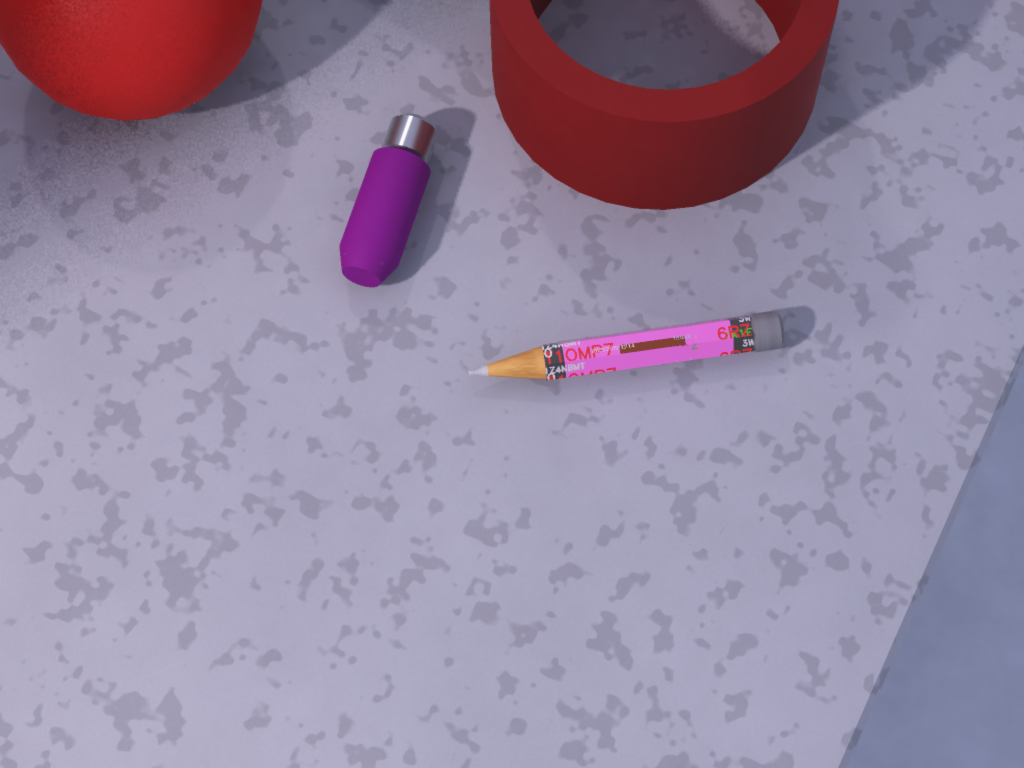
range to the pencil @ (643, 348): 52.9 cm
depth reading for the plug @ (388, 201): 54.0 cm
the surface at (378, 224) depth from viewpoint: 53.7 cm
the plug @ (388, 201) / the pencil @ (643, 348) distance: 8.1 cm
